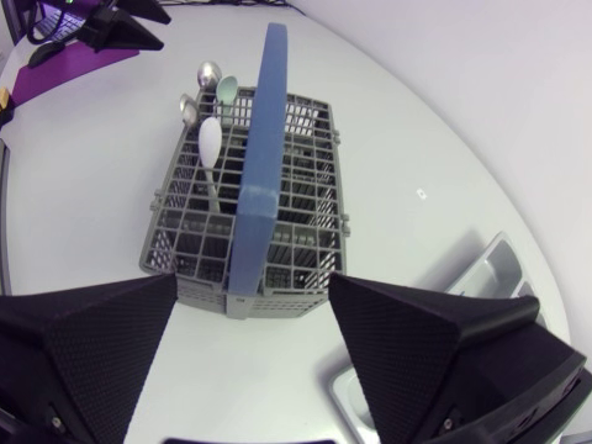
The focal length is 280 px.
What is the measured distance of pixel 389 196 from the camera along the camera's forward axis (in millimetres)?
415

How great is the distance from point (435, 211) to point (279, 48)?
36.9 centimetres

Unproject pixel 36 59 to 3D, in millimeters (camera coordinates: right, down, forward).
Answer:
(-659, -425, 393)

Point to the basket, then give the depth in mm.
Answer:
(243,211), 108 mm

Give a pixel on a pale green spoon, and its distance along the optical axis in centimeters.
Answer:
(227, 90), 26.8 centimeters

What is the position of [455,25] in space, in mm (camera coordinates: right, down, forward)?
(374, -416, 428)

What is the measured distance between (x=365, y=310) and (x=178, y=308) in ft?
0.807

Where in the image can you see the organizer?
(497, 267)

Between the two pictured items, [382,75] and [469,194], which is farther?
[382,75]

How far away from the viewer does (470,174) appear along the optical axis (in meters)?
0.504

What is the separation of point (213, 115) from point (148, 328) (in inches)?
9.01

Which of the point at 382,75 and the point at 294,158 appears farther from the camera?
the point at 382,75

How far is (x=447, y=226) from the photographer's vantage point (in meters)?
0.416

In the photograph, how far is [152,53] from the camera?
0.488 m

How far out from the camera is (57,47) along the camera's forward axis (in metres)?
0.431

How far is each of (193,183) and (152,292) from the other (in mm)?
148

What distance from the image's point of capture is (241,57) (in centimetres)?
52.8

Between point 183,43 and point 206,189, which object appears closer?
point 206,189

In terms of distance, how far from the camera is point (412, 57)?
571mm

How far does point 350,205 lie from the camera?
0.390 metres
